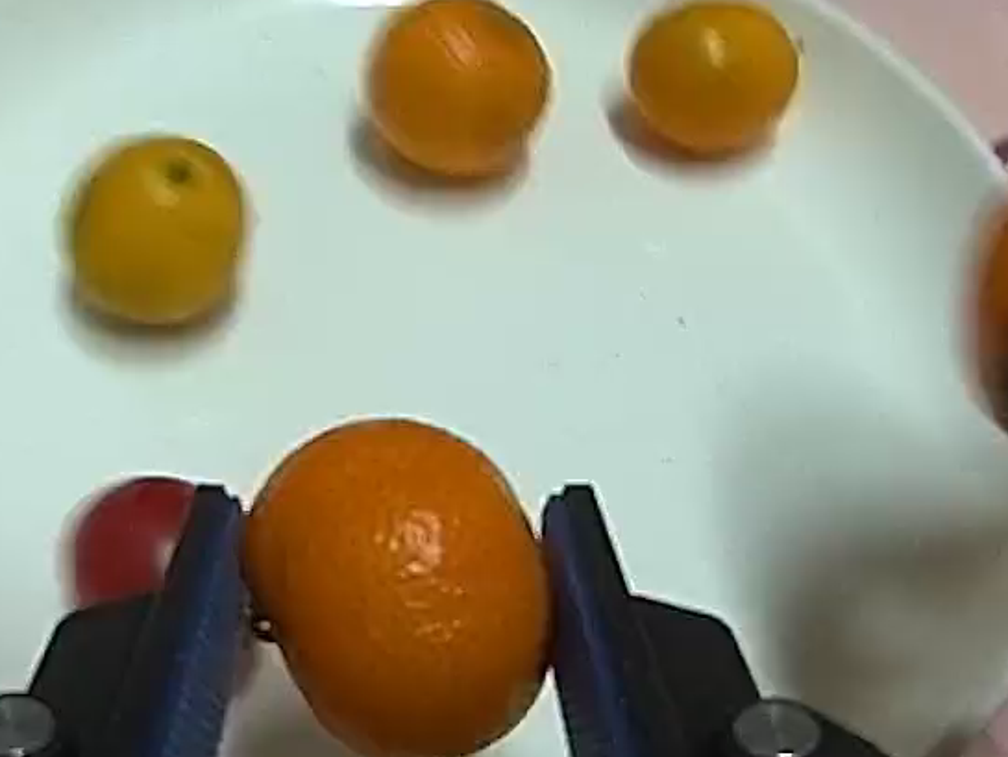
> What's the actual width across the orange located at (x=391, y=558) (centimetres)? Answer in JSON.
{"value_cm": 2.8}
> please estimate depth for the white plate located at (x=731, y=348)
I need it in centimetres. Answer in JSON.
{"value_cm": 22.7}
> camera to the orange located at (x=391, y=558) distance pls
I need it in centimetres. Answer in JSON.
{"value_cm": 10.7}
